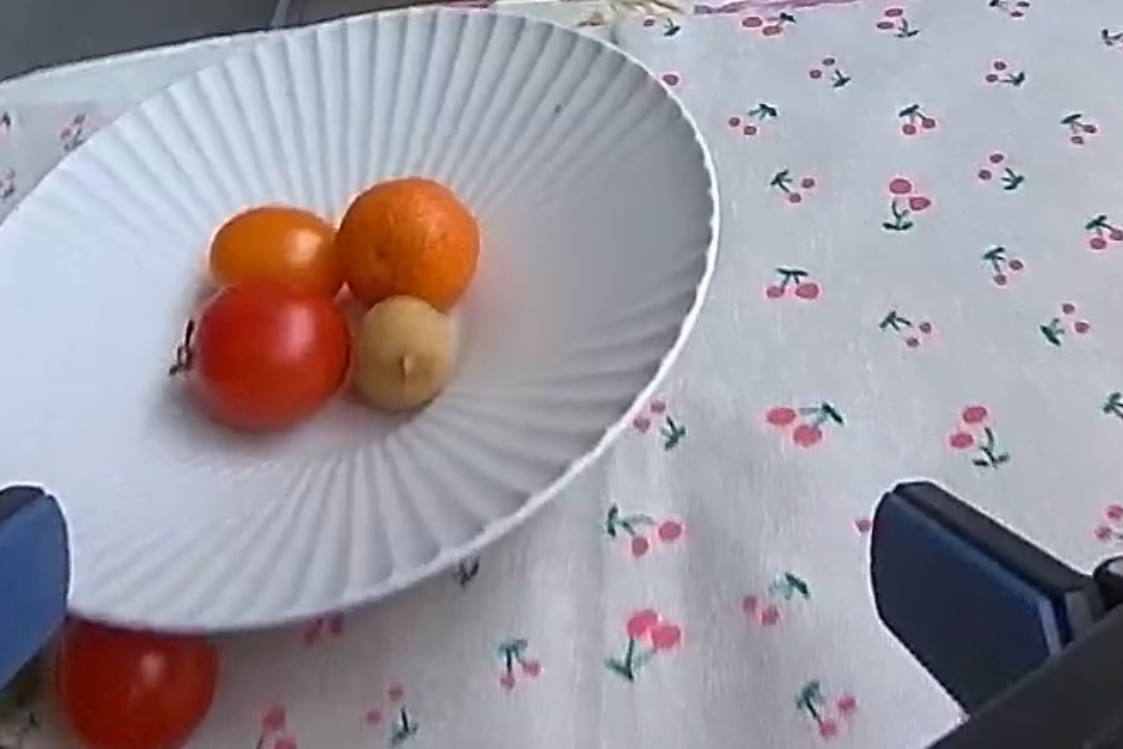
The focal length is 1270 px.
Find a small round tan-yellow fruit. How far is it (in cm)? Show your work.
Location: (408, 348)
Edges: (393, 411), (415, 298)
Size in the image = √((415 - 393)² + (411 - 298)²) = 115 px
True size ≈ 2.8 cm
Distance = focal length × true size / size in the image = 1270 × 2.8 / 115 = 30.9 cm
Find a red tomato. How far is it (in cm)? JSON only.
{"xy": [133, 695], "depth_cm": 25.0}
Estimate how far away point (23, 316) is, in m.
0.340
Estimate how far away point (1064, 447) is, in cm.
26.0
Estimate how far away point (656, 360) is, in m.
0.257
